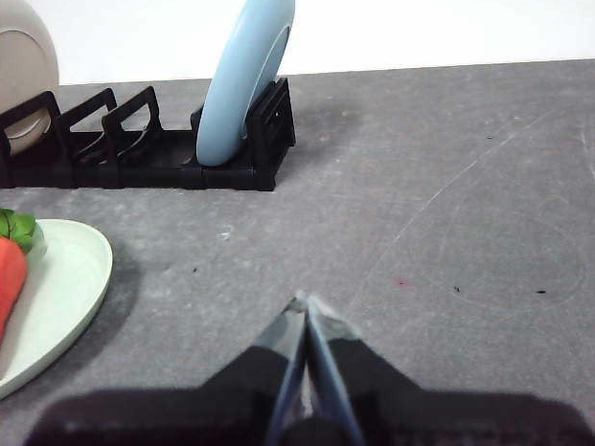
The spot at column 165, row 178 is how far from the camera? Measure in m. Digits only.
0.449

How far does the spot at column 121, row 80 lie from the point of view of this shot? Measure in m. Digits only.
0.803

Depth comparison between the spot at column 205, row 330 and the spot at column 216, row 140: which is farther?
spot at column 216, row 140

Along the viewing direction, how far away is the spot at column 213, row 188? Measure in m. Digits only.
0.444

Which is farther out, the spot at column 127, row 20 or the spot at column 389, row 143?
spot at column 127, row 20

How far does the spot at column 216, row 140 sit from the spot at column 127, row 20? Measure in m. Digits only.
0.490

